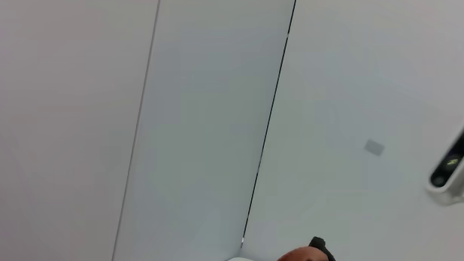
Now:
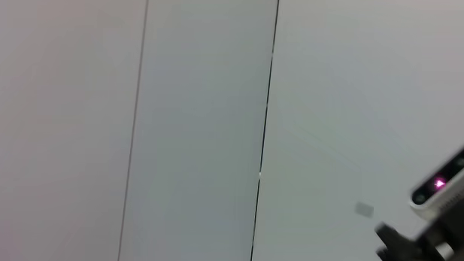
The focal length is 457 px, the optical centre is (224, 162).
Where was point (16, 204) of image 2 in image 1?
[32, 102]
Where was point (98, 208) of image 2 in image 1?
[112, 117]
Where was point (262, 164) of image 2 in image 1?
[277, 92]
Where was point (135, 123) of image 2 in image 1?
[155, 33]
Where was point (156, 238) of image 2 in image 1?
[166, 154]
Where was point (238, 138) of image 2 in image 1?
[255, 62]
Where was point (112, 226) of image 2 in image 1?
[125, 136]
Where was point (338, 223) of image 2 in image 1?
[345, 159]
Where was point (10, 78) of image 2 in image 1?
out of view
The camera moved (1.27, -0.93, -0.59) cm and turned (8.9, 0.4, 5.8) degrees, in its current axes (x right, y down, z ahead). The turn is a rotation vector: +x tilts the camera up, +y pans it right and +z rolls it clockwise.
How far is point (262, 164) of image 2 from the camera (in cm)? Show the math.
Same point in image 1: (277, 92)
Lens distortion: small
Corrected for the turn = (277, 92) rotated by (-8.9, -0.4, -5.8) degrees = (269, 159)
Disparity in x = 269 - 262 = 7 px, too small to triangulate
Depth by eye ≈ 88.8 cm
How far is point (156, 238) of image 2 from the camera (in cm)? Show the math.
Same point in image 1: (166, 154)
Lens distortion: small
Corrected for the turn = (166, 154) rotated by (-8.9, -0.4, -5.8) degrees = (165, 231)
Disparity in x = 165 - 156 = 9 px, too small to triangulate
Depth by eye ≈ 60.4 cm
